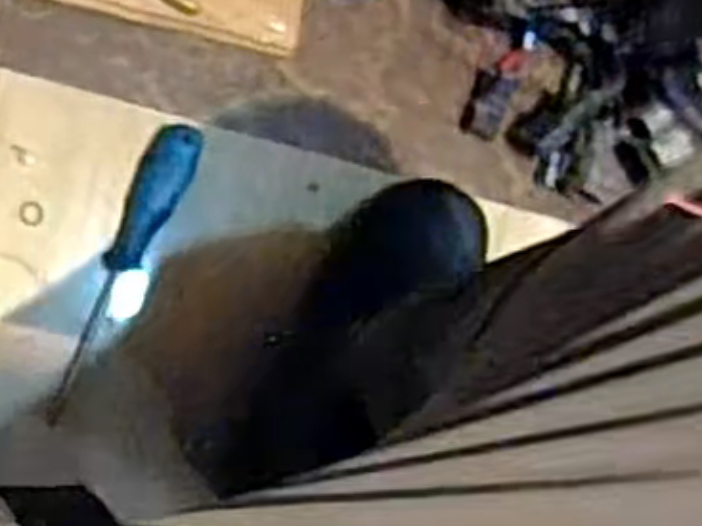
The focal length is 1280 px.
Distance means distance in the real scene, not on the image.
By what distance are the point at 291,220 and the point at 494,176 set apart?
0.15 meters

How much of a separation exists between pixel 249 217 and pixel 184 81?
3.76 inches

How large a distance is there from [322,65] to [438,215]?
0.12 metres

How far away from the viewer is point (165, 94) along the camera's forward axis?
80.7 cm

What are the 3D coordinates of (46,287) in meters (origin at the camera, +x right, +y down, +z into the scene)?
(-0.185, 0.015, 0.772)

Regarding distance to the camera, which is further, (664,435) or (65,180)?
(65,180)

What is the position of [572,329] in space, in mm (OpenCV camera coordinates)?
(69, 22, 446)

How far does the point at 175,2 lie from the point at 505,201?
257mm

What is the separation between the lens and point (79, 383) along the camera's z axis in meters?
0.77

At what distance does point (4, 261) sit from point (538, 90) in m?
0.37

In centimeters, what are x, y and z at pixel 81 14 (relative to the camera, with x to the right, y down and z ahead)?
(-16.5, -15.5, 77.7)

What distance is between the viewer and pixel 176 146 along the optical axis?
792 millimetres

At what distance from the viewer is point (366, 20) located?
2.786 feet

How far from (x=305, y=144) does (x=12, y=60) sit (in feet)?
0.64

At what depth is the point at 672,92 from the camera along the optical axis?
87.6 cm

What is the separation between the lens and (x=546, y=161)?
35.09 inches

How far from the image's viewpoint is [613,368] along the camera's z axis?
431 millimetres

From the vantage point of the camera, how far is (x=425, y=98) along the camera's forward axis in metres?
0.87

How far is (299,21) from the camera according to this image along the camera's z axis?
2.738 ft
